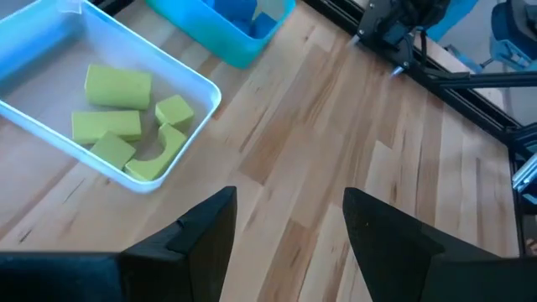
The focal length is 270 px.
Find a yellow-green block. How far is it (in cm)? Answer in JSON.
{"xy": [112, 149], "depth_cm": 24.6}
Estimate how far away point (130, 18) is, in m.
0.356
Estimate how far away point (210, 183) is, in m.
0.308
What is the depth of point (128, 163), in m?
0.255
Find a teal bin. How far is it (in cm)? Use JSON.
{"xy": [237, 49], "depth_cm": 35.6}
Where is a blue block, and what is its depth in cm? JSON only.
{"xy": [263, 24], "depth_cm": 40.3}
